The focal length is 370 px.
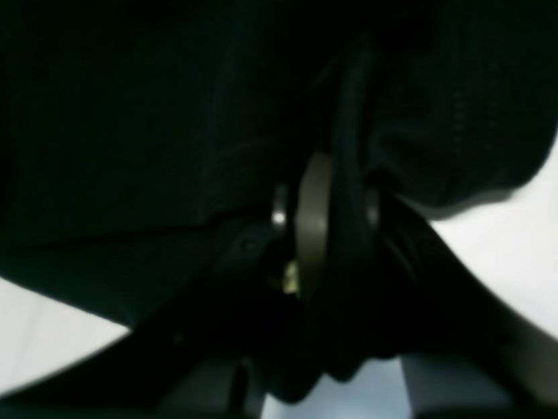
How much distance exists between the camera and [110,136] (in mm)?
174

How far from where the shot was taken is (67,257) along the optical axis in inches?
6.71

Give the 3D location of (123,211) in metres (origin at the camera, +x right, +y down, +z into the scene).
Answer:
(-0.062, 0.001, 0.163)

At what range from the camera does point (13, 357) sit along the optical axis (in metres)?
0.201

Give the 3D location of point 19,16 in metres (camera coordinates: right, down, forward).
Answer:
(-0.122, -0.092, 0.195)

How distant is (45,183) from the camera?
180mm

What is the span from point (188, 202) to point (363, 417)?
10.7cm

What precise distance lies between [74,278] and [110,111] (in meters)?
0.073

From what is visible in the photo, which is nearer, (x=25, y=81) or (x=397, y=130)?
(x=397, y=130)

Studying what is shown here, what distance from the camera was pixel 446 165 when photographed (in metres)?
0.110

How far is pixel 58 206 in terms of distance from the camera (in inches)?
6.81

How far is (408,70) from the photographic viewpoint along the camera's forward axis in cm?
12.2

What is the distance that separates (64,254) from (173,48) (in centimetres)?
10.0

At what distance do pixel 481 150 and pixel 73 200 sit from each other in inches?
6.44

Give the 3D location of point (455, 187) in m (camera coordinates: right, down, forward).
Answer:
(0.057, -0.007, 0.111)

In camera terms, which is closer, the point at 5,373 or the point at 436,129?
the point at 436,129

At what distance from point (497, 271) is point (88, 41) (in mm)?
203

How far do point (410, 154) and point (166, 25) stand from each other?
127 mm

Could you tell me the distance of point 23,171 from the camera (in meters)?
0.186

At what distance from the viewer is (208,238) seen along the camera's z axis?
0.494 feet

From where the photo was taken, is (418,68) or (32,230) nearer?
(418,68)
